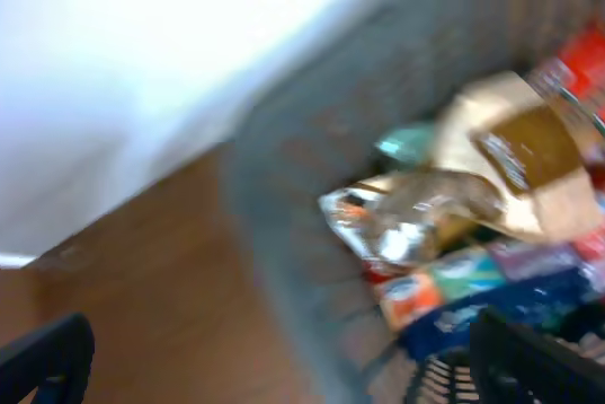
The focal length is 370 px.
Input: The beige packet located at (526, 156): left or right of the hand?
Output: From what I can see, right.
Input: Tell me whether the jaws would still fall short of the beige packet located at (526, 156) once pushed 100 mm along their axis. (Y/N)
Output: Y
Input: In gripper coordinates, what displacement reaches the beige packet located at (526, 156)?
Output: The gripper should go 205 mm to the right, 31 mm down and 228 mm forward.
